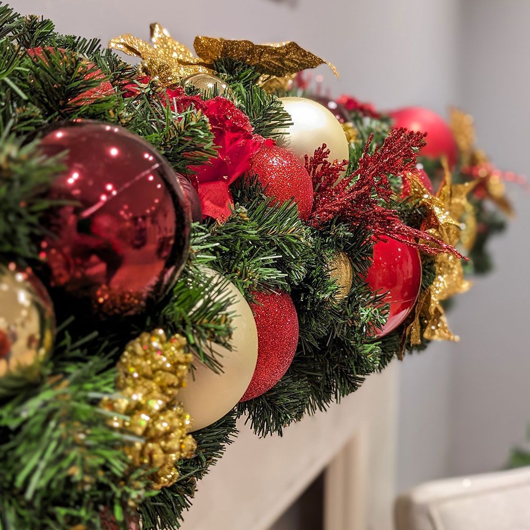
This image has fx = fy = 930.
With the cream pearl bauble near (235, 368) set to zero depth, the red glitter foliage sprig near (370, 191) sits at 9.7 centimetres.
The real-world distance between the gold glitter leaf spray near (444, 263) and the point at (354, 372) is approximately 16.4 centimetres.
The range from the camera to the red fabric flower near (225, 143) is 59.4 centimetres.
The distance of the cream pearl bauble near (235, 368) from the red fabric flower near (225, 143) is about 14.5 centimetres.
The gold glitter leaf spray near (444, 263) lies at roughly 78.4 centimetres from the camera.
The distance between the lens and the point at (1, 350) is 43.0 centimetres.
From the viewpoint of this photo, the point at (143, 298) is 48.1 centimetres away.
